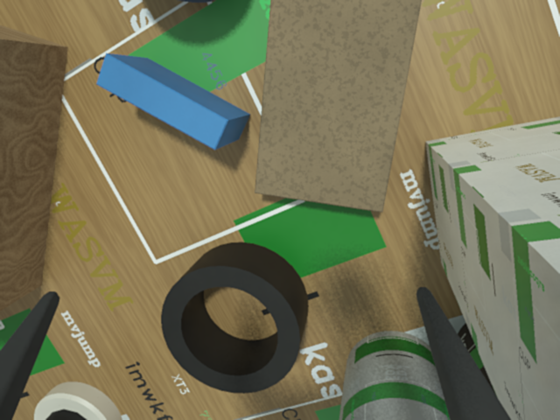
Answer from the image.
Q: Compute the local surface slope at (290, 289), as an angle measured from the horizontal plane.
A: 90 degrees.
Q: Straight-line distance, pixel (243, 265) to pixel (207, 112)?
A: 111 mm.
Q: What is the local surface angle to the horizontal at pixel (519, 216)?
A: 90 degrees.
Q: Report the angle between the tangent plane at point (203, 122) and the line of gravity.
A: 90 degrees.
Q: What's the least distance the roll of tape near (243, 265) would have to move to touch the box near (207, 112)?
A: 84 mm.
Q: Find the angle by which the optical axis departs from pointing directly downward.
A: 20 degrees.
